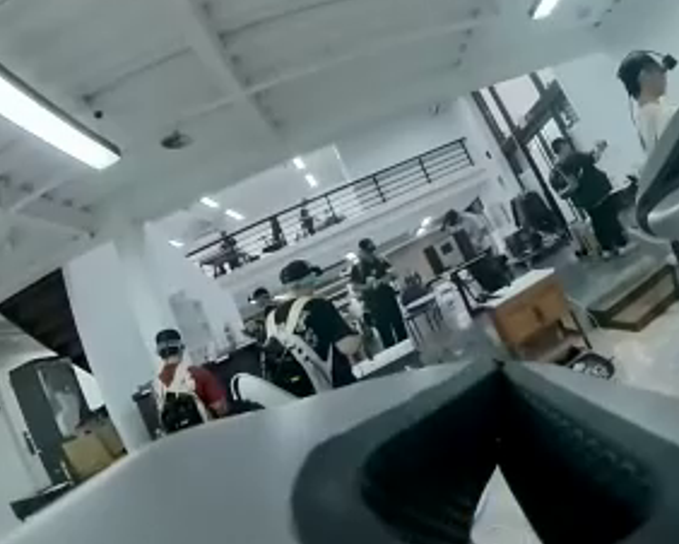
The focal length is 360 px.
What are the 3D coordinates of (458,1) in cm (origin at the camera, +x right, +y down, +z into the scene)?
(69.7, -189.3, 200.3)

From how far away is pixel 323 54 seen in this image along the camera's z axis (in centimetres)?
230.1

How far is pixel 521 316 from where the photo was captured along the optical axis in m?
2.545

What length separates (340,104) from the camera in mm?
3037

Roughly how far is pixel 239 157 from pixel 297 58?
1.113 metres

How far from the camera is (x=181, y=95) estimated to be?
2.293 meters

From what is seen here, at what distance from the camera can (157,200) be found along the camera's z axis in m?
3.270

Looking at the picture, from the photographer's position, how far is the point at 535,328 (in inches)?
99.70

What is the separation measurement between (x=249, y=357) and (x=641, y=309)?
3376 mm

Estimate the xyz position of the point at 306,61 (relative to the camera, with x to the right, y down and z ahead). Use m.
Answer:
(-0.309, -1.413, 2.340)

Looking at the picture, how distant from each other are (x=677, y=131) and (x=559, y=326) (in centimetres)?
324.5

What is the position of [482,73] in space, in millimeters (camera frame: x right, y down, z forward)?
(1237, -1862, 2869)

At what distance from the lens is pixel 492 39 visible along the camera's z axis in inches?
100.51

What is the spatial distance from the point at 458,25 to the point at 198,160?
2405 millimetres

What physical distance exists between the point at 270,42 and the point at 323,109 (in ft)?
3.441

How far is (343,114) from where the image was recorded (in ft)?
9.960

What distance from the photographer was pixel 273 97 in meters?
2.691
